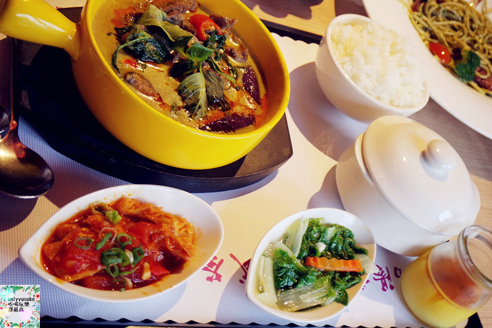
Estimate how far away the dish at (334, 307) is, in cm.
50.8
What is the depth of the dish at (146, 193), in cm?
44.3
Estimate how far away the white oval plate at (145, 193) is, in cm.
44.3
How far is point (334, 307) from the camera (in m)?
0.492
